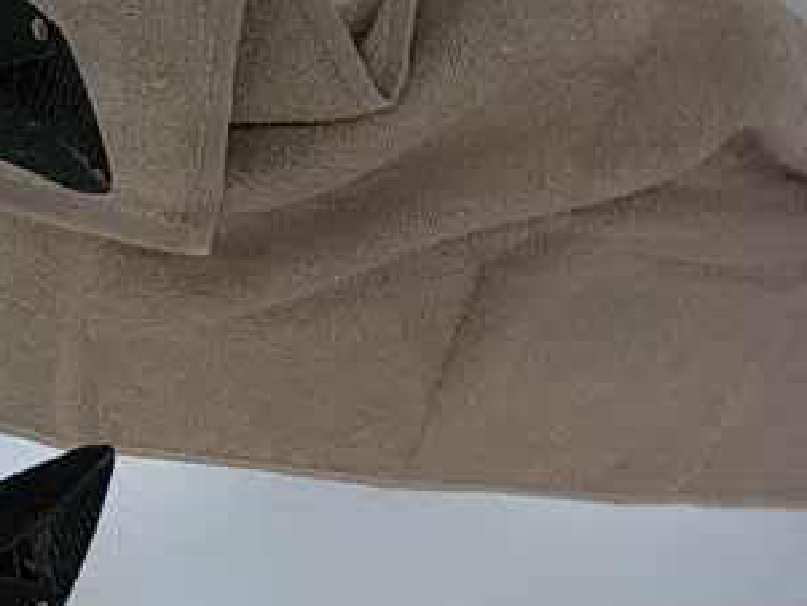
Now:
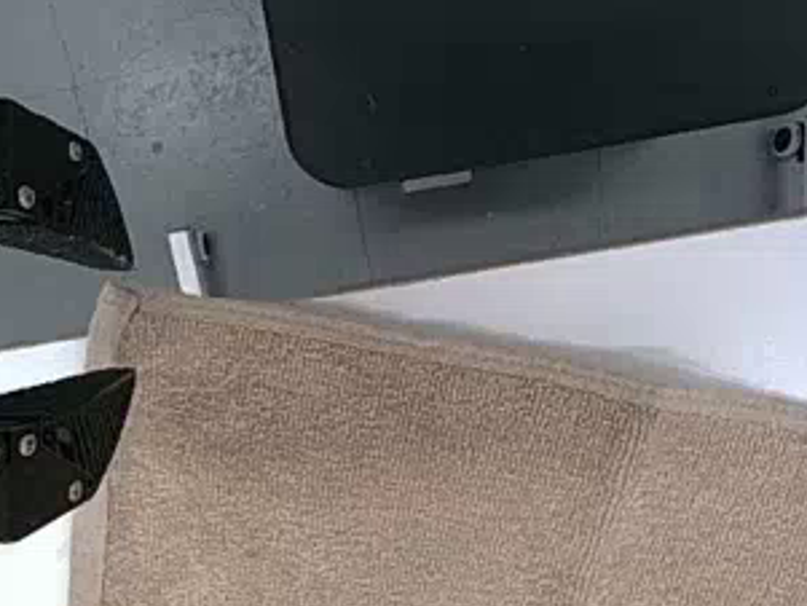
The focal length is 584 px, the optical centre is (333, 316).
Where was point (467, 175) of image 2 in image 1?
out of view
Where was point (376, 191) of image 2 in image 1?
out of view
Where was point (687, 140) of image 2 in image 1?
out of view
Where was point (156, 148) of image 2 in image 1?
out of view
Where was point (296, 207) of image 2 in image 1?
out of view
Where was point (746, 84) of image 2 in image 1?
out of view
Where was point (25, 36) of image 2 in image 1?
out of view
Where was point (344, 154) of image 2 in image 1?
out of view
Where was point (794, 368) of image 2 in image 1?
out of view
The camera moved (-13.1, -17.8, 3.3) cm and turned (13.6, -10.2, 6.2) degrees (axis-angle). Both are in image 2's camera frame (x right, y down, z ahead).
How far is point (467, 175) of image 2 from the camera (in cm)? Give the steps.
Same point in image 1: out of view, so can't triangulate
Depth by eye: about 92.1 cm
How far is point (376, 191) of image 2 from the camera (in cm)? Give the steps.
Same point in image 1: out of view, so can't triangulate
Depth by eye: about 94.0 cm
